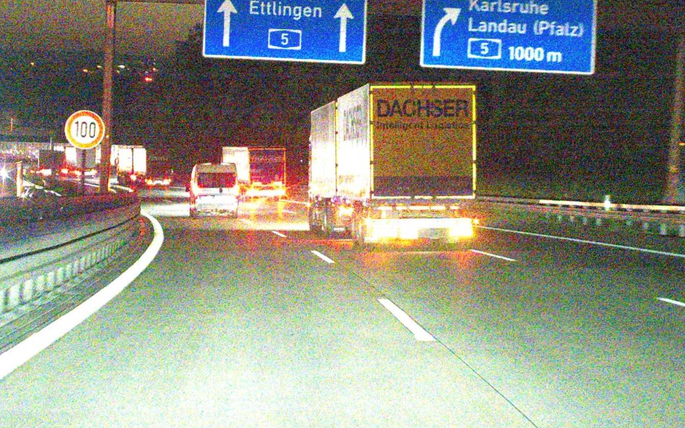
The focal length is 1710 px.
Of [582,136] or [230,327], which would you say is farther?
[582,136]

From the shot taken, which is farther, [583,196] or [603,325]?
[583,196]

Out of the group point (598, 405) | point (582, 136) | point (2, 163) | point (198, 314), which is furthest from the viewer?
point (582, 136)

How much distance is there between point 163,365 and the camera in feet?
48.4

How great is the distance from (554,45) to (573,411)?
44961 millimetres

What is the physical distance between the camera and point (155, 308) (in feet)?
71.4

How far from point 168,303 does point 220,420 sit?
11.5 m

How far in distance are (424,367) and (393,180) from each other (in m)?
24.2

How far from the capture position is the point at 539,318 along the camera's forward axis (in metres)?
19.8

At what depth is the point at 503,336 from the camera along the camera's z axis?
1757 centimetres

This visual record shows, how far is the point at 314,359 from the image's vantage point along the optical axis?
15304mm

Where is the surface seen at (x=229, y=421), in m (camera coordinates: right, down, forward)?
(-0.74, 1.35, 11.19)

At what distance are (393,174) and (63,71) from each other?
9221mm

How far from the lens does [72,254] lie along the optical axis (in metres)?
24.7

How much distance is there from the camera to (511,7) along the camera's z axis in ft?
182

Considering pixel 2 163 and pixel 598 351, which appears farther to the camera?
pixel 2 163

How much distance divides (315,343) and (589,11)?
40.7 meters

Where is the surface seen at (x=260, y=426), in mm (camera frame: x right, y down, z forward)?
(-529, 1362, 11002)

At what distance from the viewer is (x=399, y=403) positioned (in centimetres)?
1214

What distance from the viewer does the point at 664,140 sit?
66.5 m

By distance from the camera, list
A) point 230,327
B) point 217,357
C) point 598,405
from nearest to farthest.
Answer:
point 598,405, point 217,357, point 230,327

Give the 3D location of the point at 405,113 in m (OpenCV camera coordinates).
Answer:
(1.43, -2.29, 39.05)

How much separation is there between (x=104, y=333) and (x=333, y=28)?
124ft
